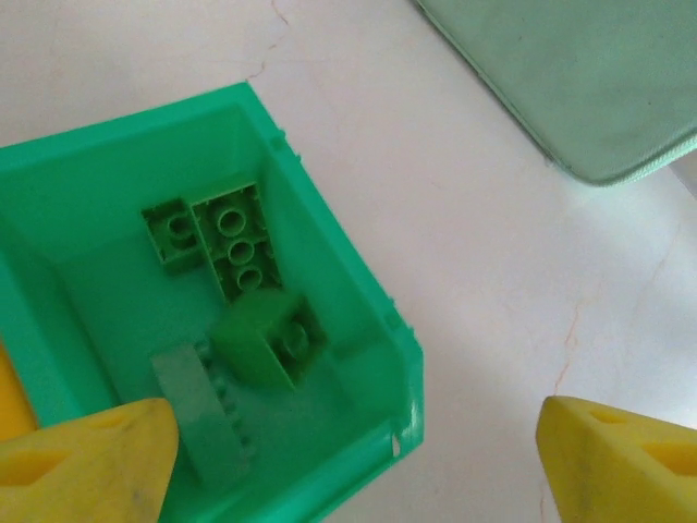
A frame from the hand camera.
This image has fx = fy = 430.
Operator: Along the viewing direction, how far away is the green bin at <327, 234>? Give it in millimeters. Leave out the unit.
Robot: 175
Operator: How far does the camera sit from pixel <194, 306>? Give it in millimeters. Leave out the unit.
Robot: 223
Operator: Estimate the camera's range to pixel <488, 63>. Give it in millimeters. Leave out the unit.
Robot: 332
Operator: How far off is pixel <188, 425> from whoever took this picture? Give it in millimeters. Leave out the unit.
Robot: 175
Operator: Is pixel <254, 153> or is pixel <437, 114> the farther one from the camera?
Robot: pixel <437, 114>
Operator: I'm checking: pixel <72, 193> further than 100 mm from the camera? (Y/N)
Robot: Y
